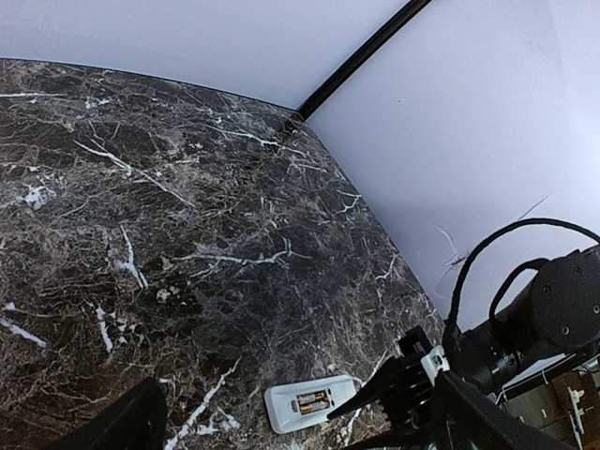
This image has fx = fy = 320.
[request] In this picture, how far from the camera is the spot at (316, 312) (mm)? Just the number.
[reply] 423
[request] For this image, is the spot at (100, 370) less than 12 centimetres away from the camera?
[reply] nope
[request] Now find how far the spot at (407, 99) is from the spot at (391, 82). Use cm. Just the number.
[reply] 7.0
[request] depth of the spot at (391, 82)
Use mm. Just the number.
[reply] 791
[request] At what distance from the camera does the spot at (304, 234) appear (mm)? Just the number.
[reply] 512
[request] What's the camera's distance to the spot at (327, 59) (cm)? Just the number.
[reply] 77.4
